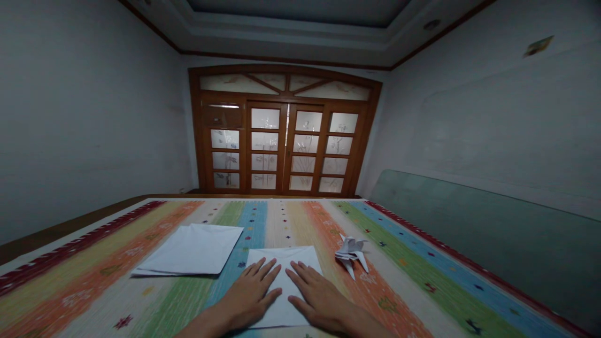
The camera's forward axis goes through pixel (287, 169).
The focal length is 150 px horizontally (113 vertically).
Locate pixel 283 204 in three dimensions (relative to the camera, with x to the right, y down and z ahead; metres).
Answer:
(-0.023, 0.268, 0.848)

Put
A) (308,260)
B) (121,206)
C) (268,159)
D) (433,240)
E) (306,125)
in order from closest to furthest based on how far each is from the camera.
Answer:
1. (308,260)
2. (433,240)
3. (121,206)
4. (306,125)
5. (268,159)

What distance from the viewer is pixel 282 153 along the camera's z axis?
235.3 cm

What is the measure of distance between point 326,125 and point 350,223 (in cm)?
197.0

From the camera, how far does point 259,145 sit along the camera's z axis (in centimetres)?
222.0

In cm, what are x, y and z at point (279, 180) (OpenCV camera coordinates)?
(-14.4, 23.4, 251.4)

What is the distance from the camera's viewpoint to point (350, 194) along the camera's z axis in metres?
2.74

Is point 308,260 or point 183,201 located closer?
point 308,260

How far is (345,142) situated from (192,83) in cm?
241.0

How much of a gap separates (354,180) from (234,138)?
225.8cm

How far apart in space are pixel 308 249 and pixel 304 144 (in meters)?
2.05

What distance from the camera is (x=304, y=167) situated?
247.1 cm

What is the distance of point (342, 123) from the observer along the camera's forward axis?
7.246 ft

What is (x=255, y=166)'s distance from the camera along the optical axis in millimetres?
2477

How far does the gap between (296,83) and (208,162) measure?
2004mm

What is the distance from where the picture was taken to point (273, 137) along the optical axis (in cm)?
222.3

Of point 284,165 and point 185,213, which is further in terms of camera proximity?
point 284,165

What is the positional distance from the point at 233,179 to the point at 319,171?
1468 millimetres

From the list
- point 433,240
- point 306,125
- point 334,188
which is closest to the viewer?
point 433,240

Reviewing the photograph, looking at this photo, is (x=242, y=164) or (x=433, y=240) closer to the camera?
(x=433, y=240)

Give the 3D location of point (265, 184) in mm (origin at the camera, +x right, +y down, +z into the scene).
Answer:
(-396, 344, 2571)

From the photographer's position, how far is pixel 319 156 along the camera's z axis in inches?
94.35

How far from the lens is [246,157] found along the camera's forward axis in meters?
2.34
